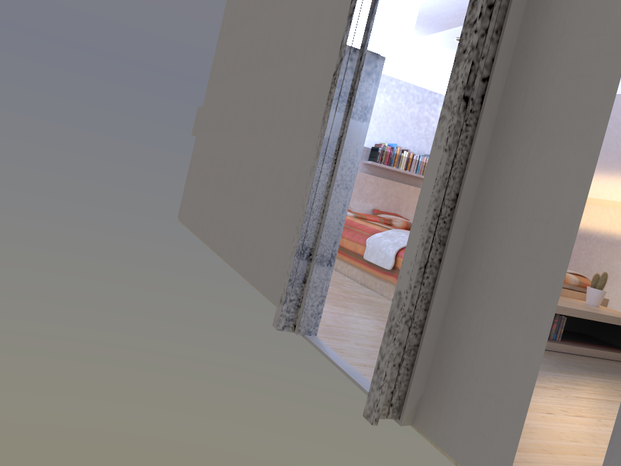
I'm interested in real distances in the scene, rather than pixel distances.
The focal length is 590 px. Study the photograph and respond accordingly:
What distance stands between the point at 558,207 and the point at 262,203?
2.51 meters

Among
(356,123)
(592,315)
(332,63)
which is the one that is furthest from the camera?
(592,315)

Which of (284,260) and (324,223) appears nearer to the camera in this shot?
(324,223)

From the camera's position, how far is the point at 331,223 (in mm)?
2678

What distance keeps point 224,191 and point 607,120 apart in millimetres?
3676

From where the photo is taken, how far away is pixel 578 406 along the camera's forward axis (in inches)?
104

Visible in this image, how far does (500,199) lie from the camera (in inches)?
68.8

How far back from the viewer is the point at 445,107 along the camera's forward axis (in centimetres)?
180

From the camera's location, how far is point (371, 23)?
262 cm

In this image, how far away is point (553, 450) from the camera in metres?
1.98

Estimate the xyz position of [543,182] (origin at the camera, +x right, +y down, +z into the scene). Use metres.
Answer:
(0.63, -0.14, 1.60)

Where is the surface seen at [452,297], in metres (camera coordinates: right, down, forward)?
(0.45, 0.20, 1.87)

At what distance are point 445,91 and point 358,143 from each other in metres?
5.22

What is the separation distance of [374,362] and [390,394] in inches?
25.4

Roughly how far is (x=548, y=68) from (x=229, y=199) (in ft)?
10.6

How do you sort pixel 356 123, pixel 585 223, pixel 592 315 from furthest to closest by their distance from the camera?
pixel 585 223
pixel 592 315
pixel 356 123

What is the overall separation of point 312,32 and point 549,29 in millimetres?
2115

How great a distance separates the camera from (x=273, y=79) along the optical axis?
417cm

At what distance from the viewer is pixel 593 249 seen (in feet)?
21.5

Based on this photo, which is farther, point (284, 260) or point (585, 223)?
point (585, 223)

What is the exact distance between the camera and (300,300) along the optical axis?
2.72 metres

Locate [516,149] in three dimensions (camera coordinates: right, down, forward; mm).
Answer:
(603, -243, 1727)

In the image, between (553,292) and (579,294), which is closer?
(553,292)
